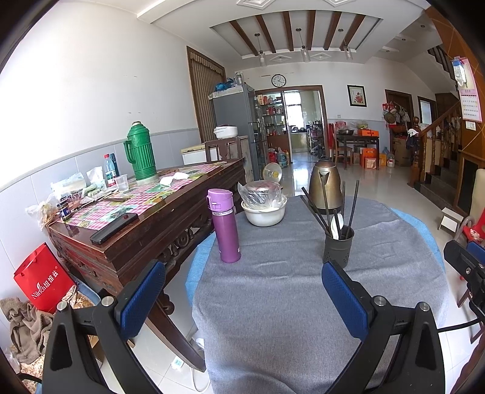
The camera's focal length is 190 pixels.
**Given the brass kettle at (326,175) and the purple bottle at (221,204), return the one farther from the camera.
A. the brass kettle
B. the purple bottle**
A

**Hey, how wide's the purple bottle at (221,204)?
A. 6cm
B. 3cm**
A

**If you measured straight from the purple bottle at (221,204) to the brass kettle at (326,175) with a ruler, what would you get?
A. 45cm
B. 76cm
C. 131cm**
A

